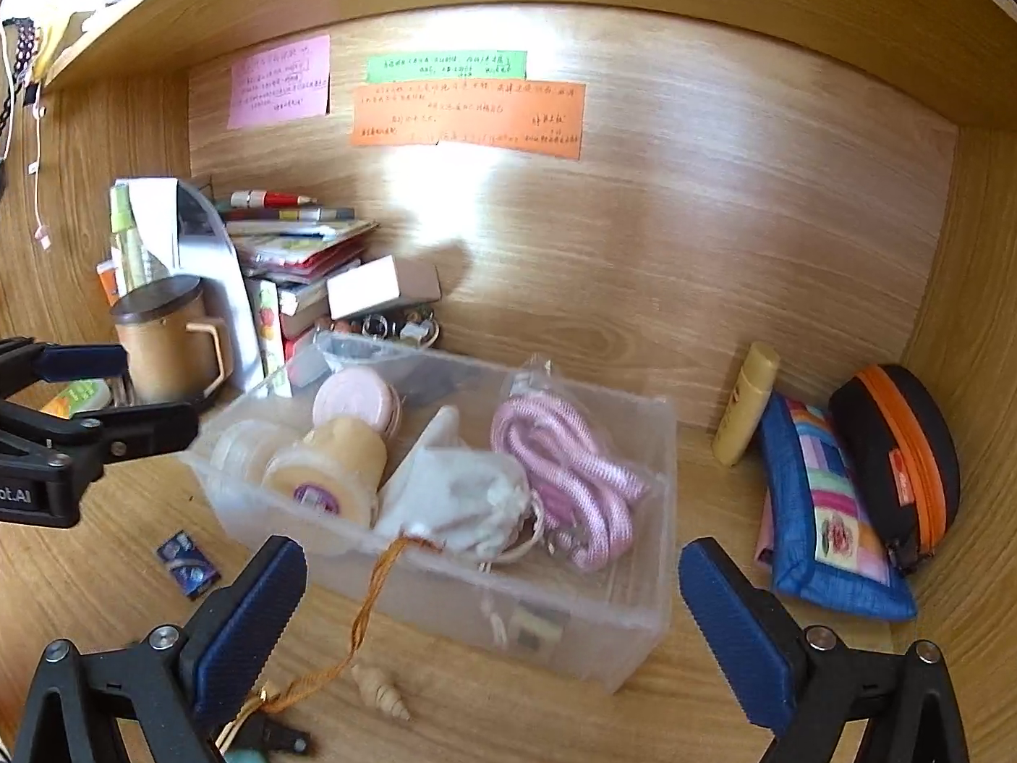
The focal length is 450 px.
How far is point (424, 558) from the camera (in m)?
0.168
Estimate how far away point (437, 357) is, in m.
0.302
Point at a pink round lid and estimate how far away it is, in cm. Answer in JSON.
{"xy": [356, 394], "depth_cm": 29.2}
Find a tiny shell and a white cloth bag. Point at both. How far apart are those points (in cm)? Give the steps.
Tiny shell: at (382, 690), depth ≈ 17.4 cm
White cloth bag: at (461, 495), depth ≈ 22.3 cm
Gap across the image ≈ 9.4 cm
Depth gap = 22.3 − 17.4 = 4.9 cm
Distance = √(gap across the image² + depth gap²) = √(9.4² + 4.9²) = 10.6 cm
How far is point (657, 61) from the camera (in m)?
0.231
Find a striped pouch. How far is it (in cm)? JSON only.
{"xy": [829, 509], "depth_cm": 21.0}
